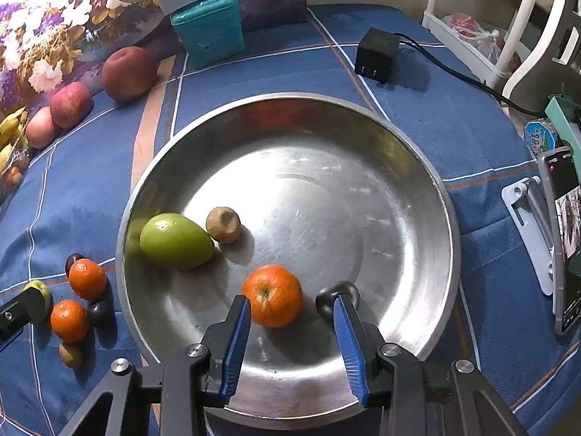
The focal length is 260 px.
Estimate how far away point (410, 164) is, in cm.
16.5
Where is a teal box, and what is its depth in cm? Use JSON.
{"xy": [208, 25], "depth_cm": 21.0}
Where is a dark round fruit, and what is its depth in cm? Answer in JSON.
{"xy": [99, 312], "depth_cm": 15.8}
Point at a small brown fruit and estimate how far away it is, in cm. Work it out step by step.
Pixel: (222, 223)
Edges: (223, 206), (223, 243)
Size in the image = 243 - 206 = 37 px
Actual size ≈ 2.5 cm
Depth = focal length · actual size / size in the image = 260 · 2.5 / 37 = 17.6 cm
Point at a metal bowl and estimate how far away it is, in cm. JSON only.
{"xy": [334, 195], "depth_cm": 19.0}
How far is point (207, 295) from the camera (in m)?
0.172
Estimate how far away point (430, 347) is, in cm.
11.9
